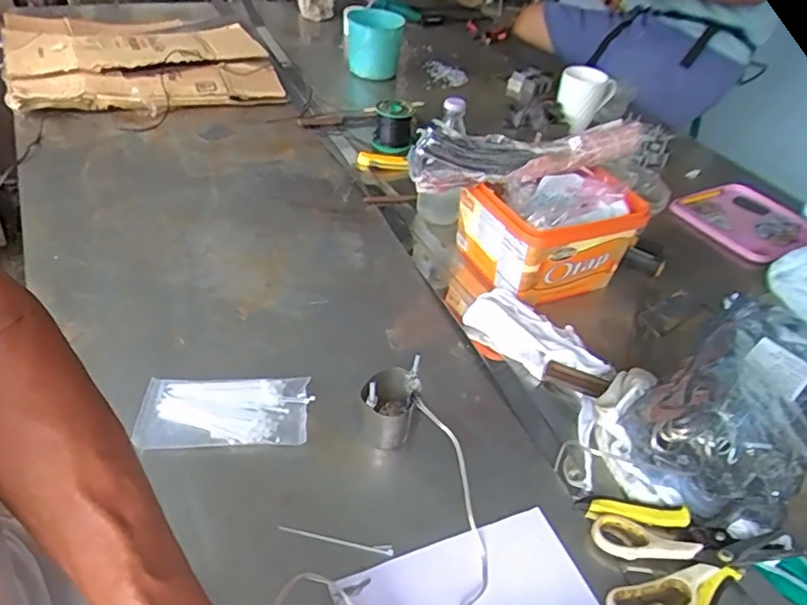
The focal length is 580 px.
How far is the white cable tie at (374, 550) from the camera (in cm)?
48.8
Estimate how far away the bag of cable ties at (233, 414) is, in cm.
56.5
